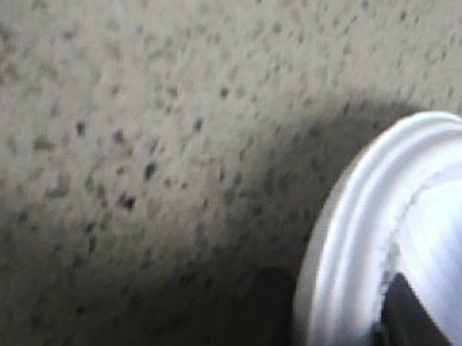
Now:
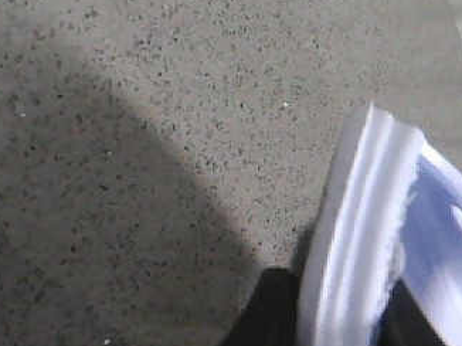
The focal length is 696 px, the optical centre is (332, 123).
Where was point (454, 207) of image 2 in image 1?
moved
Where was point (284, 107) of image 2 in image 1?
out of view
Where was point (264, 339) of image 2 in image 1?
on the gripper
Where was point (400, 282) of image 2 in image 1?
on the gripper
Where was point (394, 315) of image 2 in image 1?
on the gripper
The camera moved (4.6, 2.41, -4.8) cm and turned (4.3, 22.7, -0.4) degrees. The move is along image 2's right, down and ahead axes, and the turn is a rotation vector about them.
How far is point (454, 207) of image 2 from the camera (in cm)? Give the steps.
Match in image 1: it moved, so can't triangulate
Estimated depth ≈ 14.3 cm
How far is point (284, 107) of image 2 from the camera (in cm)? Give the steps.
Match in image 1: out of view, so can't triangulate
Estimated depth ≈ 35.4 cm
